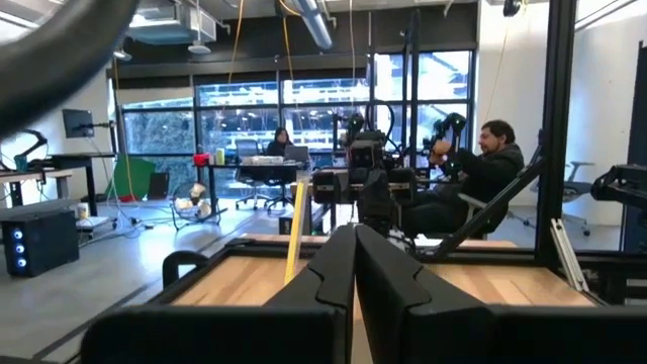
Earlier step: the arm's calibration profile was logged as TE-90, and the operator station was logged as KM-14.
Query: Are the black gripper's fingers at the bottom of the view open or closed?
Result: The gripper looks closed, with its two fingers meeting at the tips.
Query: what is distance of the spot at (541, 24) to the camera
(Unit: m) Answer in JSON.
Result: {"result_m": 3.58}
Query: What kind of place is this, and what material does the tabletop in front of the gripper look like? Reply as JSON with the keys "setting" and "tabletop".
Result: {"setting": "robotics lab or workshop", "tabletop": "wood"}
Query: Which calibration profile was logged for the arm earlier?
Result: The arm's calibration profile was logged as TE-90.
Query: How far back from the lens is the table at (475, 286) in m? Answer in JSON.
Result: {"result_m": 0.62}
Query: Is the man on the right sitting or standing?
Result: Sitting down
Query: From the camera, how far is the spot at (583, 112) in m? Answer in JSON.
Result: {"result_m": 3.46}
